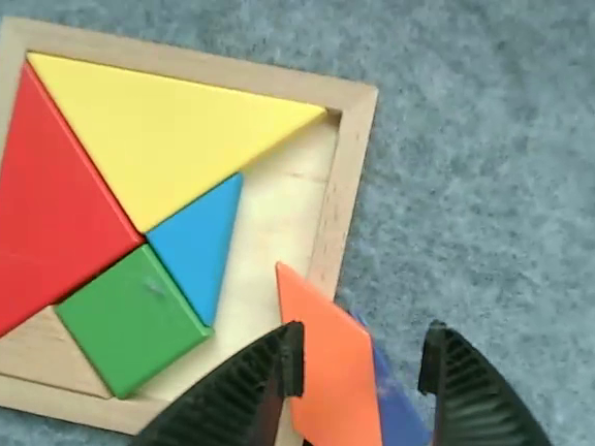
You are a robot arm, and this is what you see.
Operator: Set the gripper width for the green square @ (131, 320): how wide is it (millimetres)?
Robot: I'd say 35 mm.
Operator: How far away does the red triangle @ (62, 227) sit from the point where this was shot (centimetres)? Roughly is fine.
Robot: About 15 cm.
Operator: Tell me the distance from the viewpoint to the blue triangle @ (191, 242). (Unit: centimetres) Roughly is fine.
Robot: Looks like 14 cm.
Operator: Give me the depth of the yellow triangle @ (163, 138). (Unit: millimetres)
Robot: Close to 144 mm.
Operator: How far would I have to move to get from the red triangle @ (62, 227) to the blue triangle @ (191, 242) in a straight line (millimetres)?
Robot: About 41 mm apart.
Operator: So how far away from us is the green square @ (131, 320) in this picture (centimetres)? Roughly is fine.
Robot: 14 cm or so.
